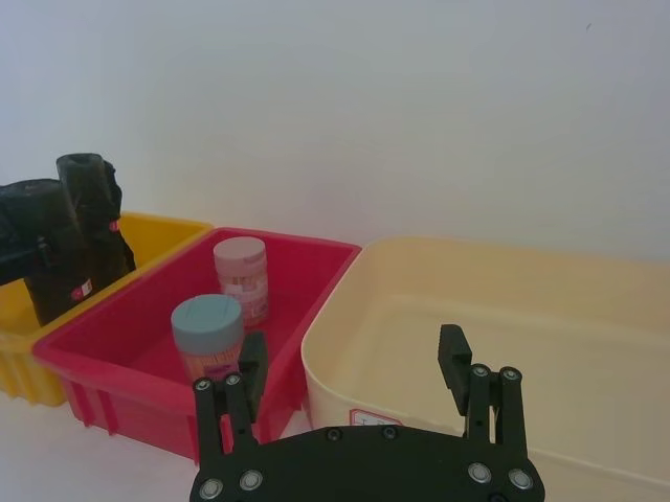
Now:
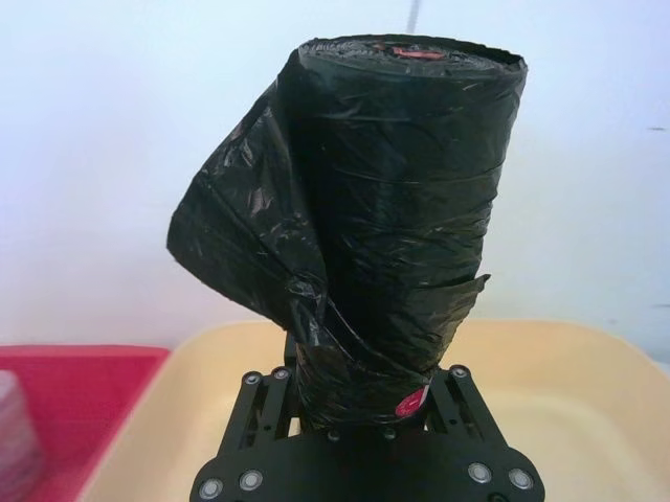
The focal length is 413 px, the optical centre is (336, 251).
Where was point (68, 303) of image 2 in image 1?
[277, 211]
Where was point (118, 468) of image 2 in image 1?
[336, 303]
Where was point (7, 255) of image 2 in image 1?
[243, 170]
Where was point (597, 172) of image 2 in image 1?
out of view
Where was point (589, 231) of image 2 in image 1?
out of view
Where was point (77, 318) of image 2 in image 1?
[281, 224]
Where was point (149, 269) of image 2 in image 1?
[341, 190]
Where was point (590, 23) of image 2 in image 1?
out of view
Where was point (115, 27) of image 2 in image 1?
out of view
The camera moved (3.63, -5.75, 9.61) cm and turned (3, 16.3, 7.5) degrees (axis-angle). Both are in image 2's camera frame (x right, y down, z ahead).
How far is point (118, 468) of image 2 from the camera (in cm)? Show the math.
Same point in image 1: (336, 303)
Lens distortion: small
With the camera's turn undone = (336, 303) rotated by (-3, -16.3, -7.5) degrees = (224, 335)
Parallax in y = 335 - 468 = -133 px
Pixels from centre = 335 - 251 = 84 px
Depth = (focal length × move down - pixels from centre × move ahead) / parallax = (413 × (-5.75) - 84 × 9.61) / (-133) = (-2374.75 - 807.24) / (-133) = -3181.99 / (-133) = 23.9 cm
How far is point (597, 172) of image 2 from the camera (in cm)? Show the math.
Same point in image 1: out of view, so can't triangulate
Estimated depth ≈ 34.8 cm
